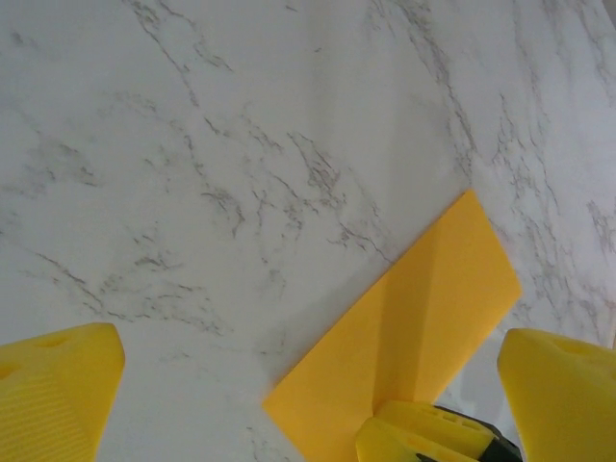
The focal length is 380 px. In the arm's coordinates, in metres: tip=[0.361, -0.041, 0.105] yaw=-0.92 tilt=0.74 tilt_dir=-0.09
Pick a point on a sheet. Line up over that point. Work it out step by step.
Sheet: pixel (414, 308)
Spot straight below the gripper: (205, 291)
Offset right in the picture ≈ 0.134 m
Offset up in the picture ≈ -0.020 m
Picture right, in the arm's axes = (cos(yaw), sin(yaw)) = (cos(-0.92), sin(-0.92)) = (0.606, -0.796)
Picture up, in the arm's axes = (-sin(yaw), cos(yaw)) = (0.796, 0.606)
Move = offset right × picture right + offset up × picture up = 0.134 × (0.606, -0.796) + (-0.020) × (0.796, 0.606) = (0.065, -0.119) m
New position = tip + move = (0.361, -0.041) + (0.065, -0.119) = (0.426, -0.160) m
Length of the move = √(0.065² + (-0.119)²) = 0.136 m
Already lined up (within 0.02 m)? 0.136 ≥ 0.02, so no
